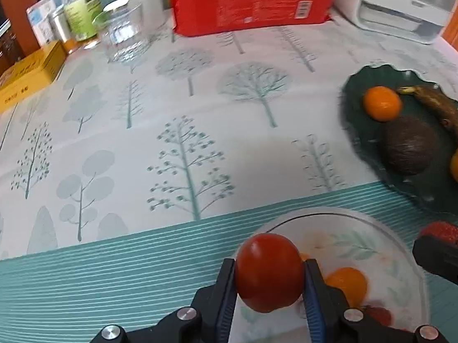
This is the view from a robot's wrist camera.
Between the avocado and the red tomato at x=268, y=263, which one is actually smaller?
A: the avocado B: the red tomato
Answer: B
To end up at the green plate at x=433, y=188, should the red tomato at x=268, y=263 be nudged left or right?
A: right B: left
Answer: A
right or left: where does the red tomato at x=268, y=263 have to go to get to the avocado?
A: right B: left
Answer: A
In the image, is the red tomato at x=268, y=263 down or up with respect to the avocado?
A: down B: up
Answer: A
